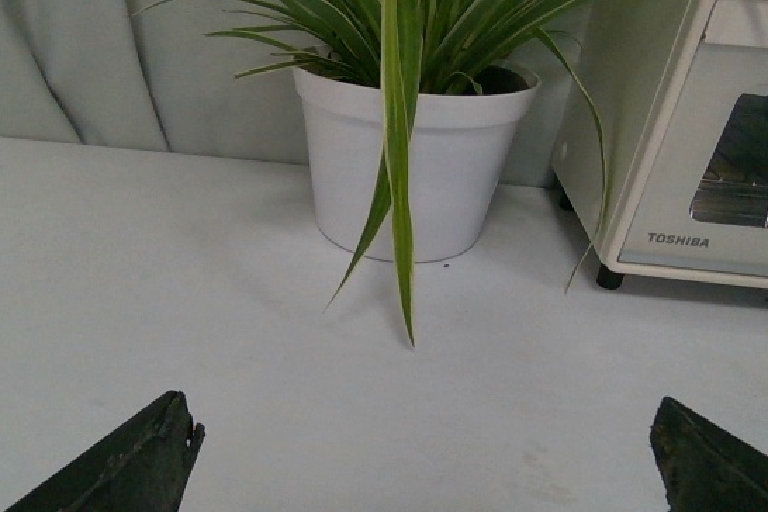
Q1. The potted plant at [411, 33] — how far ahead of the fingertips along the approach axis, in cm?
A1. 25.6 cm forward.

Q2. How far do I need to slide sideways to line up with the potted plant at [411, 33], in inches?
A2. For the potted plant at [411, 33]: 0.7 in right.

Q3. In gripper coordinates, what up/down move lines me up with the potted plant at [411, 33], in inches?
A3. The gripper should go 1.9 in up.

